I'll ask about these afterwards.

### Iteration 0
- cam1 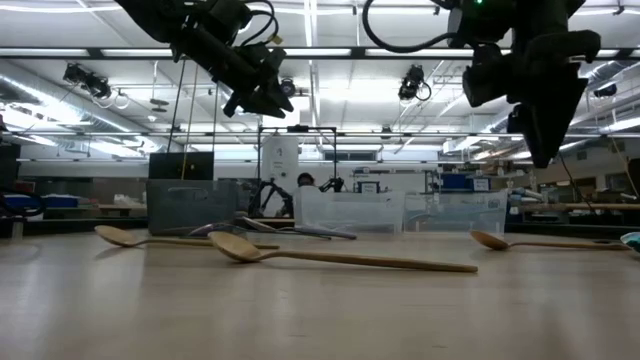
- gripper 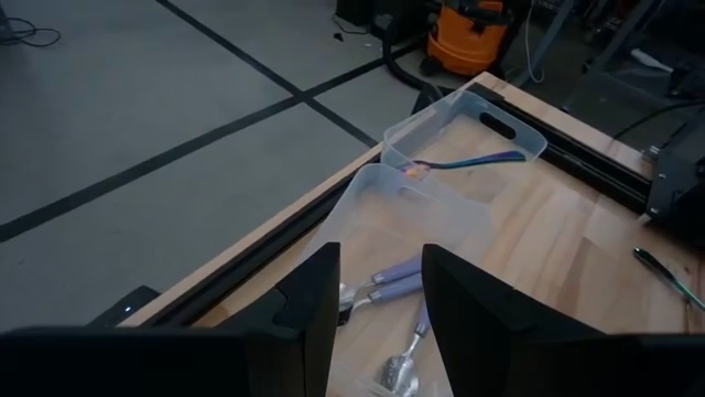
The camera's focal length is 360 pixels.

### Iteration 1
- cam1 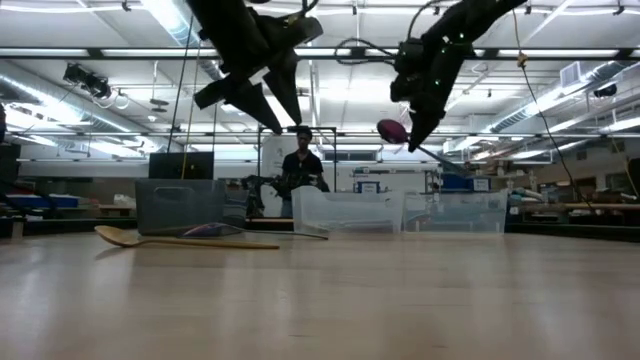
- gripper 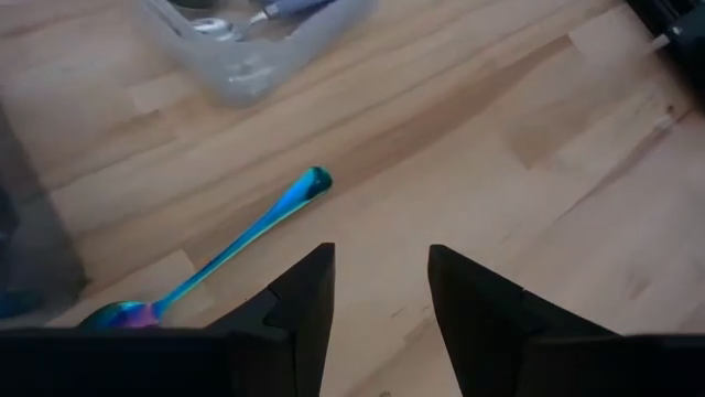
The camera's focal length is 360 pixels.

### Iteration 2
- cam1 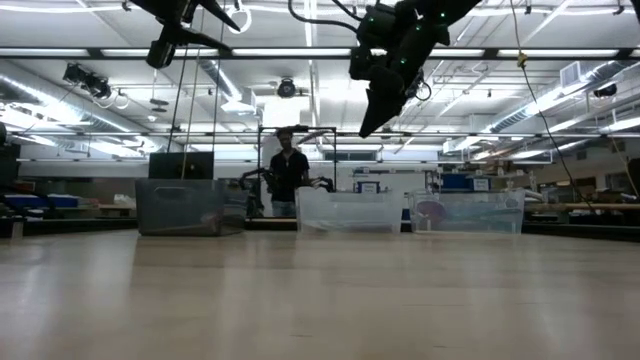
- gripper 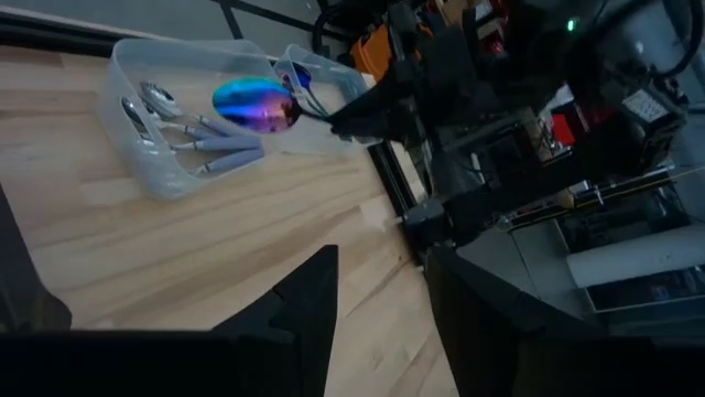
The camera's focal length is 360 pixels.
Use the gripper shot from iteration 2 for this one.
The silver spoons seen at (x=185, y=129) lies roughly 37 cm from the fingertips.
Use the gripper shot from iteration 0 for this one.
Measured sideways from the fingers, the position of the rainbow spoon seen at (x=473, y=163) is 15 cm to the right.
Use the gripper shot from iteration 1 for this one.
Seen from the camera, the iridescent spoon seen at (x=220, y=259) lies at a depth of 23 cm.
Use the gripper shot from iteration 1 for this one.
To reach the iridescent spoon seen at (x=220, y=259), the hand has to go left.
